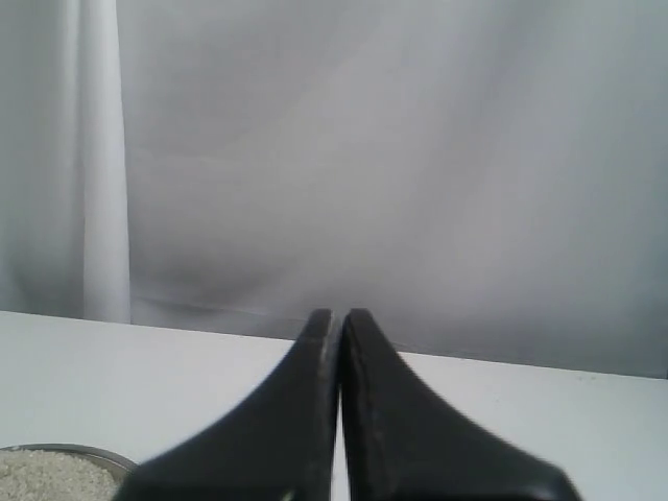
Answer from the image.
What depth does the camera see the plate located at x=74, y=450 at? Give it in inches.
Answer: Approximately 16.1 inches.
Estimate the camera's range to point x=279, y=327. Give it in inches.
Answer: About 32.3 inches.
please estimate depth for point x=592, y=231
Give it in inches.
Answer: I'd say 27.2 inches.
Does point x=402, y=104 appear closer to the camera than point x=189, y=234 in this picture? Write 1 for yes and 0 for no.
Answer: 1
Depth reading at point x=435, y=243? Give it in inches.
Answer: That's 28.8 inches.
